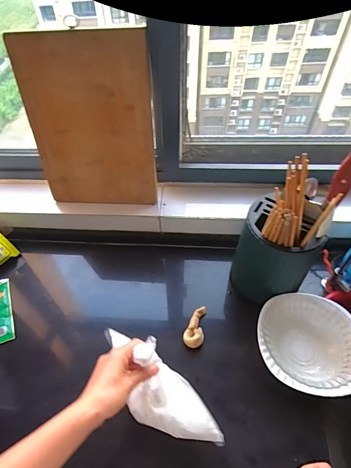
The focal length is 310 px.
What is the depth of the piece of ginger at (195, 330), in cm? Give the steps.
Edges: (199, 307), (195, 349)
Real size ≈ 9.1 cm
Apparent size = √((199 − 195)² + (349 − 307)²) = 42 px
Distance = focal length × real size ÷ apparent size = 310 × 9.1 ÷ 42 = 67.2 cm
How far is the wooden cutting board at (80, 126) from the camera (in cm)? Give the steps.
Edges: (80, 29), (80, 202)
Real size ≈ 37.7 cm
Apparent size = 202 − 29 = 173 px
Distance = focal length × real size ÷ apparent size = 310 × 37.7 ÷ 173 = 67.6 cm
